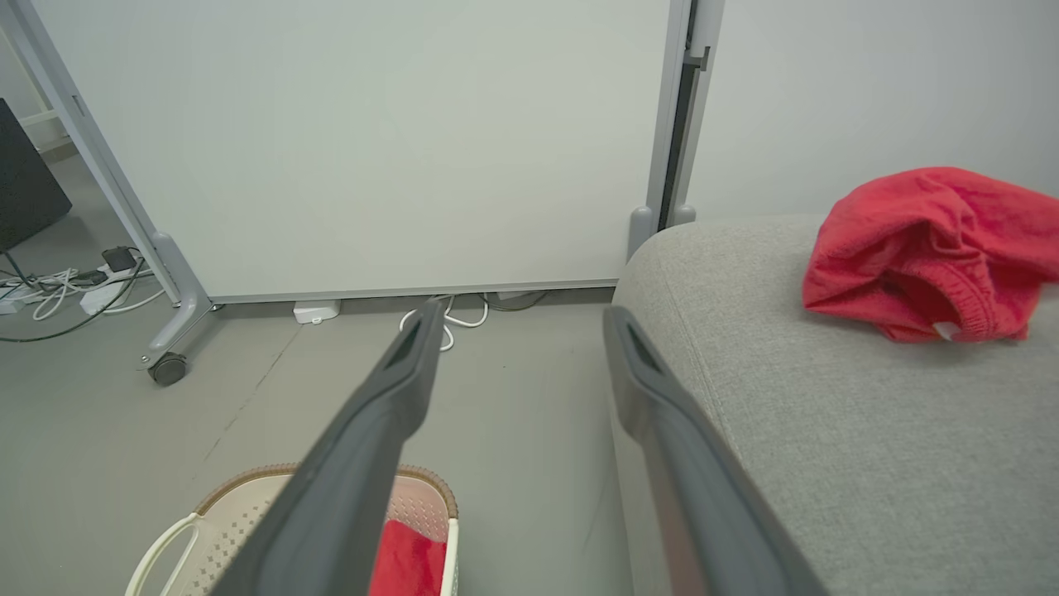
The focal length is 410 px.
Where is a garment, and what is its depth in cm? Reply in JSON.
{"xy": [927, 249], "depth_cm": 24.1}
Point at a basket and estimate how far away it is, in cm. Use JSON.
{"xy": [215, 521], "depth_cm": 42.5}
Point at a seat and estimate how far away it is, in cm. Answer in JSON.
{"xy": [828, 430], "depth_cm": 23.3}
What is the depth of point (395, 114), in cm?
65.7
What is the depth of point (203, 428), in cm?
69.2
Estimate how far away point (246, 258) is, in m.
0.823
